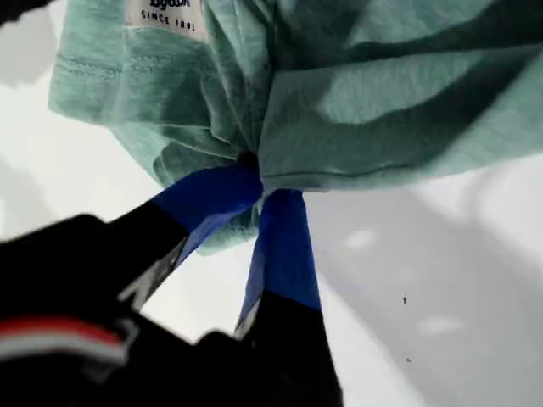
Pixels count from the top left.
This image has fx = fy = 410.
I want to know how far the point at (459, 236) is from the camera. 0.113 metres
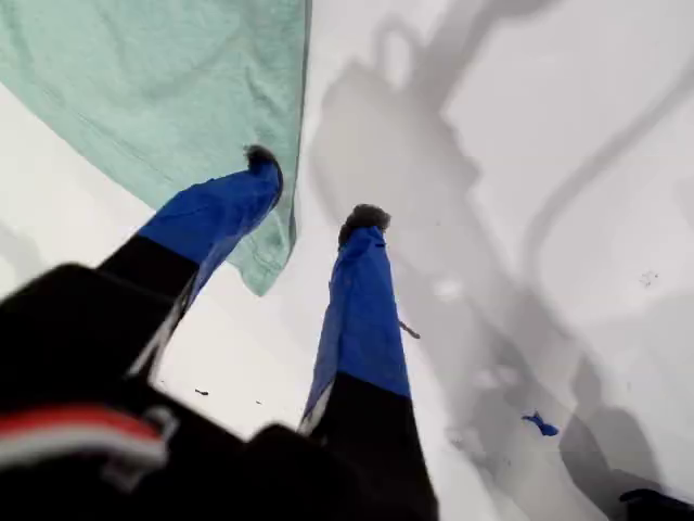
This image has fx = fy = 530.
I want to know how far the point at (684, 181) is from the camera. 0.174 metres
